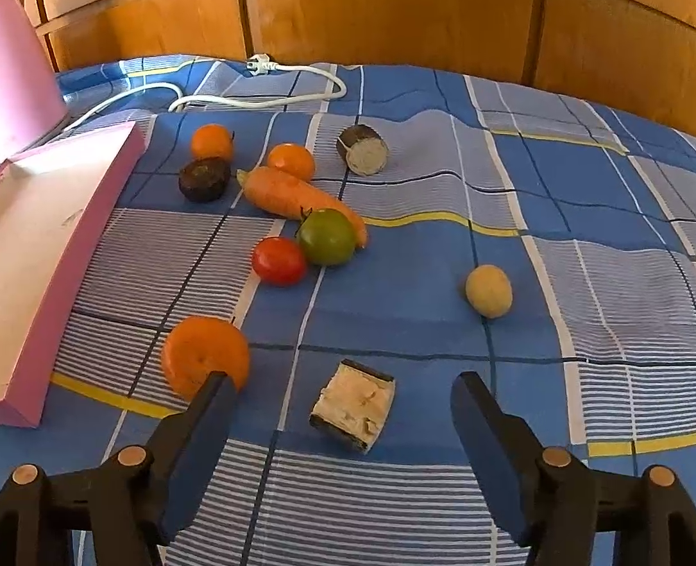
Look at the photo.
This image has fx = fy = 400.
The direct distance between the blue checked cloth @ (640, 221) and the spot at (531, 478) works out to 296 mm.
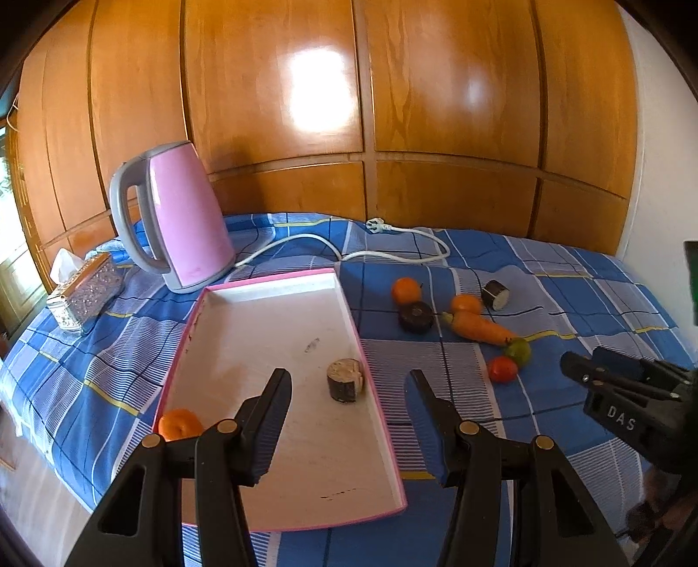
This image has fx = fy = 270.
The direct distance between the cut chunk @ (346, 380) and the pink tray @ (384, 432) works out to 56 mm.
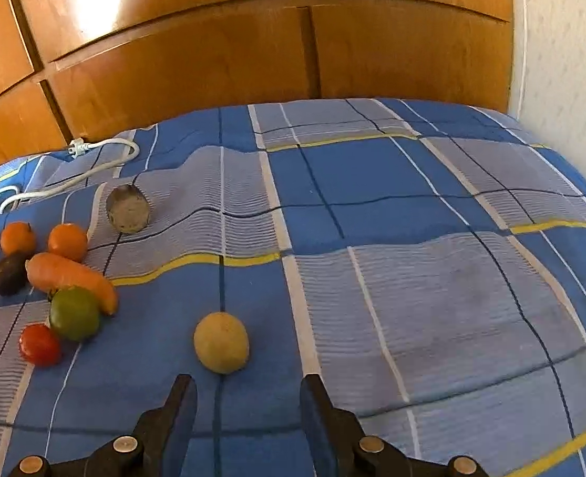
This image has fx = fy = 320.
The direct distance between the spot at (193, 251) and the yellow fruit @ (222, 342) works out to 84 mm.
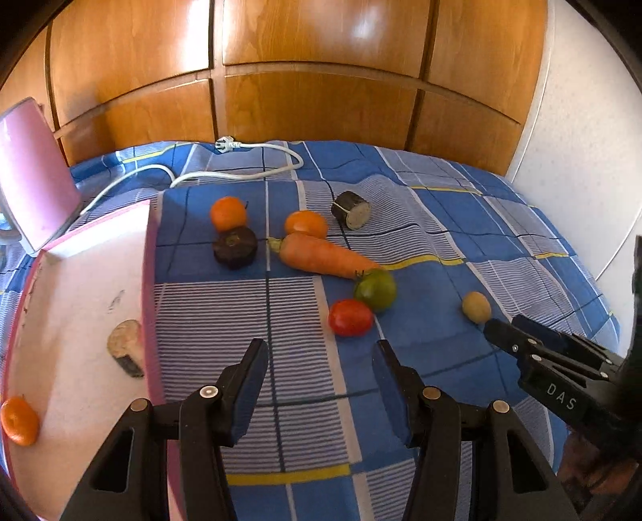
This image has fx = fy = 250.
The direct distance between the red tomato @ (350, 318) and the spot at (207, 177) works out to 243 mm.
